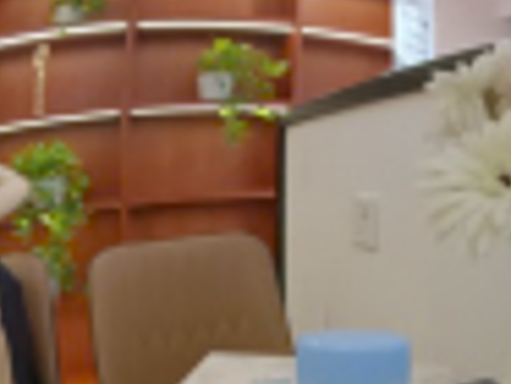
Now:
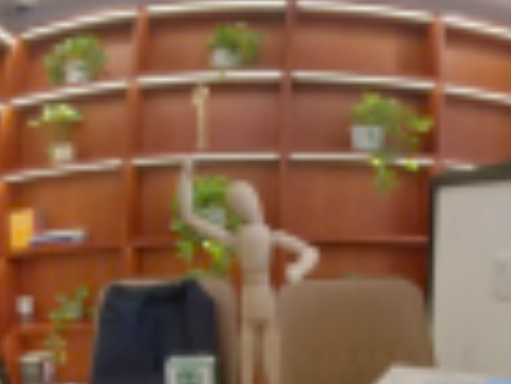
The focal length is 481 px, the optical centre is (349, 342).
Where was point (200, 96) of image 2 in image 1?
[40, 55]
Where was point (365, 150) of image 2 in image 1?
[213, 100]
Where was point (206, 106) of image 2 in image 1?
[46, 67]
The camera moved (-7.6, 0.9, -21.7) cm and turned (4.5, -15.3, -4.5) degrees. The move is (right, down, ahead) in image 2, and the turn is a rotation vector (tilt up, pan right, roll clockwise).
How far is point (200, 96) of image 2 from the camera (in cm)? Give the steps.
Same point in image 1: (40, 55)
Lens distortion: too large to triangulate
Depth ≈ 210.7 cm
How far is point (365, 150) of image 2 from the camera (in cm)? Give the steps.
Same point in image 1: (213, 100)
Lens distortion: too large to triangulate
Depth ≈ 222.0 cm
